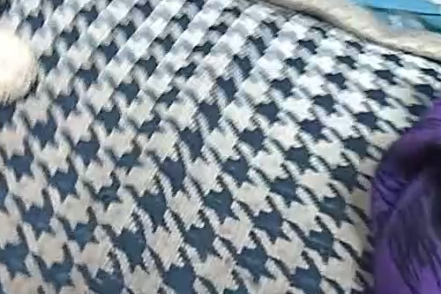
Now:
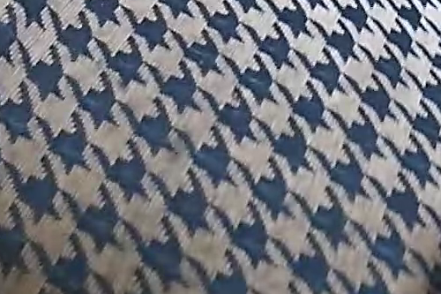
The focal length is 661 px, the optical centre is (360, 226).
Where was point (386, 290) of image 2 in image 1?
out of view
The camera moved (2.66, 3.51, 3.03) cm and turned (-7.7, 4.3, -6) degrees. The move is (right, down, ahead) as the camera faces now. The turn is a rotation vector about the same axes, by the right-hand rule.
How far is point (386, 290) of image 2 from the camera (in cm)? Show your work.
Same point in image 1: out of view, so can't triangulate
Depth by eye ~ 24.0 cm
